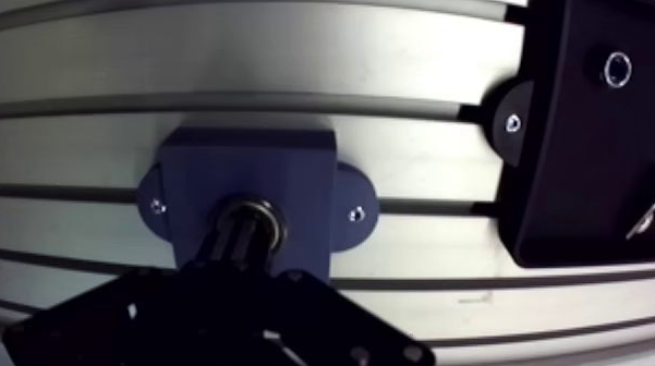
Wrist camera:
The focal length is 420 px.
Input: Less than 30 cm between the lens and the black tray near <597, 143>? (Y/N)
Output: Y
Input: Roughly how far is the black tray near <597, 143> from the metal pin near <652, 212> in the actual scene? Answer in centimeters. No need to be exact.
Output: Approximately 7 cm.
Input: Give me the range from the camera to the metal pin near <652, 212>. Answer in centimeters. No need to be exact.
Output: The camera is 20 cm from the metal pin near <652, 212>.
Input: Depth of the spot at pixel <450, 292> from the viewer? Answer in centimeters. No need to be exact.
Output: 23 cm, roughly.
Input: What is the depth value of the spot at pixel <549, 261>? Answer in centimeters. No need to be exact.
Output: It's 20 cm away.
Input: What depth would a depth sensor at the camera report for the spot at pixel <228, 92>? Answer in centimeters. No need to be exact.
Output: 18 cm, roughly.
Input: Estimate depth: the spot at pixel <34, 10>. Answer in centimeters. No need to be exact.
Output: I'd estimate 16 cm.
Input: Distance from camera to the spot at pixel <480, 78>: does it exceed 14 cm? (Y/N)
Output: Y
